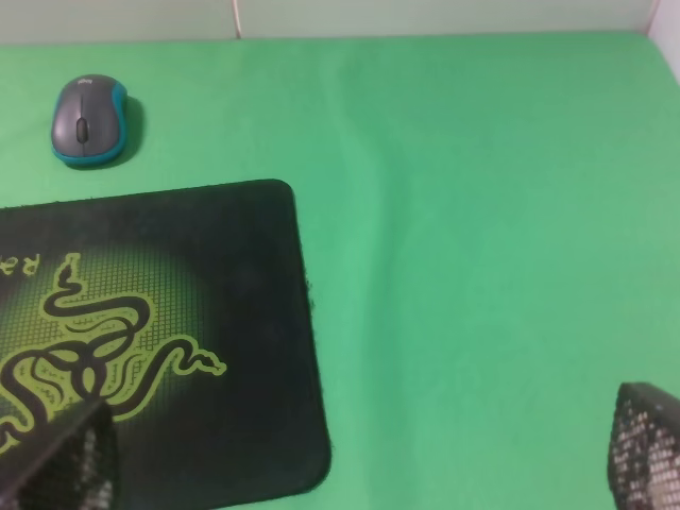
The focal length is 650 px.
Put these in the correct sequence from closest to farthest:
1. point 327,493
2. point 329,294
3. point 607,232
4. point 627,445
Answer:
1. point 627,445
2. point 327,493
3. point 329,294
4. point 607,232

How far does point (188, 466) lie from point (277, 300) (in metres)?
0.122

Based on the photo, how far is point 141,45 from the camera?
0.638m

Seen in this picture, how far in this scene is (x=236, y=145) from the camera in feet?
1.782

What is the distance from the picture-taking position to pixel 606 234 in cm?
47.8

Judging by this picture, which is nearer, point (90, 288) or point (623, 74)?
point (90, 288)

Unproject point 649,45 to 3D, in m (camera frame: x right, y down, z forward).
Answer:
(0.299, -0.206, 0.637)

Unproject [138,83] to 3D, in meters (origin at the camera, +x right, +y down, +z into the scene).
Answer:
(-0.187, -0.159, 0.598)

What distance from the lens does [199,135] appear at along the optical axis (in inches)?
21.67

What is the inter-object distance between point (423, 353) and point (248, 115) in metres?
0.277

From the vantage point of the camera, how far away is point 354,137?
549 millimetres

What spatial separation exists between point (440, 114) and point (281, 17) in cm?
19.1

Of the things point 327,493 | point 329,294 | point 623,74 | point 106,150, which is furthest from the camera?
point 623,74

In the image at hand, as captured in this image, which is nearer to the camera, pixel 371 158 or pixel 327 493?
pixel 327 493

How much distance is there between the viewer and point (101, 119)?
1.709ft

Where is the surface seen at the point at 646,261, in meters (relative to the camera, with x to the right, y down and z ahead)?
(0.214, 0.004, 0.461)

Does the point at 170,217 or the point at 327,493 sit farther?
the point at 170,217

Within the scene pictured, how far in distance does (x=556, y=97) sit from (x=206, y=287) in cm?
35.6

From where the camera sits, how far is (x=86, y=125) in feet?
1.697

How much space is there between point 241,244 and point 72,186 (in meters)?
0.151

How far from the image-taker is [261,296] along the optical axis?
0.440 meters

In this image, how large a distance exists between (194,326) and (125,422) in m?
0.073

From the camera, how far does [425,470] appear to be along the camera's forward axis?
0.364m
